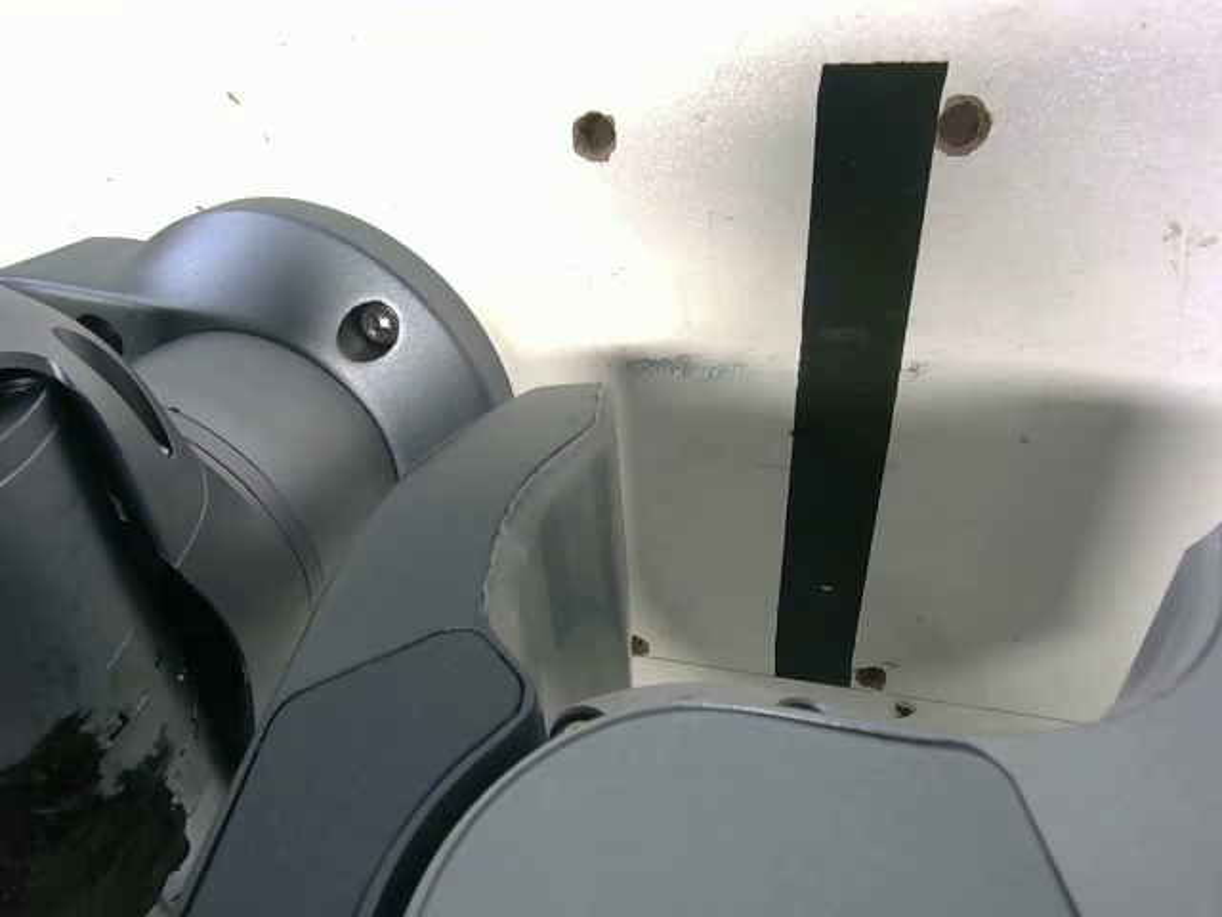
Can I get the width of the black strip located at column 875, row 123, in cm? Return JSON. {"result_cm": 2.0}
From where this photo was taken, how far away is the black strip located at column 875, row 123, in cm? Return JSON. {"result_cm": 12.9}
